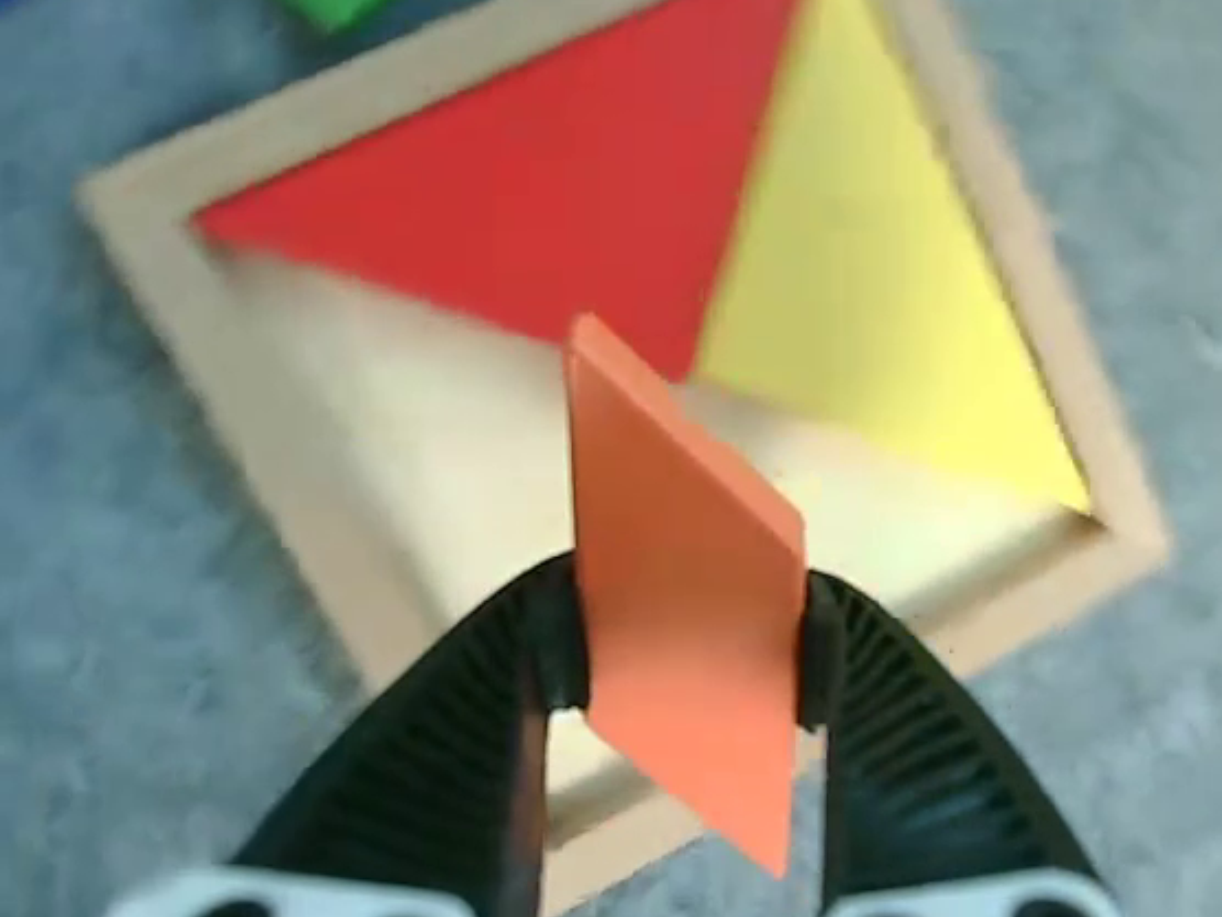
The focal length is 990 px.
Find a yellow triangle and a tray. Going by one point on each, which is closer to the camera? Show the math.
Yellow triangle: at (869, 300), depth ≈ 15.2 cm
Tray: at (154, 253), depth ≈ 13.1 cm
Comparison: 13.1 < 15.2
Closer: tray
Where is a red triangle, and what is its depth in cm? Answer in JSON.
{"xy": [552, 188], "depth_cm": 14.1}
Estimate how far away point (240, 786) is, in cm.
14.6
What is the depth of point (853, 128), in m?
0.150
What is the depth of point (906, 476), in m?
0.164
